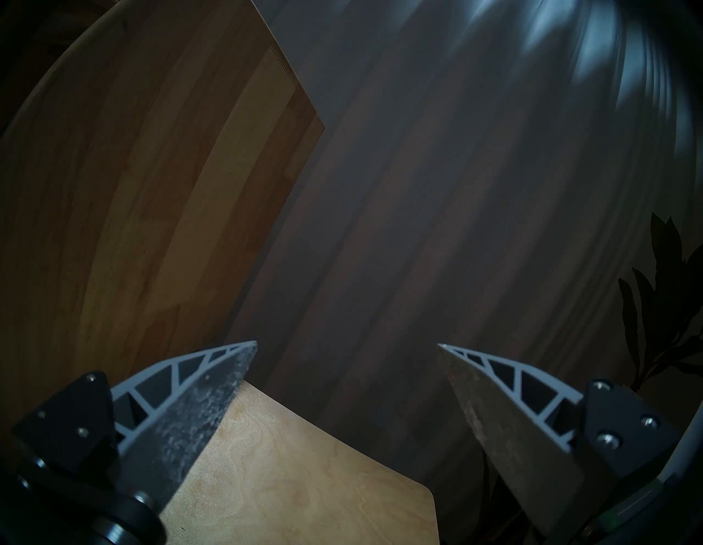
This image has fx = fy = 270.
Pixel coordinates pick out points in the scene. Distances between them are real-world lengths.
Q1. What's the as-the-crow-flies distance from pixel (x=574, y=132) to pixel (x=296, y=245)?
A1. 104.0 centimeters.

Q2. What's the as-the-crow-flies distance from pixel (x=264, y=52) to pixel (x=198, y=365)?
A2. 24.1 centimeters.

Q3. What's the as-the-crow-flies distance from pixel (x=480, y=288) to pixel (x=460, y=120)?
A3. 54.7 centimeters.

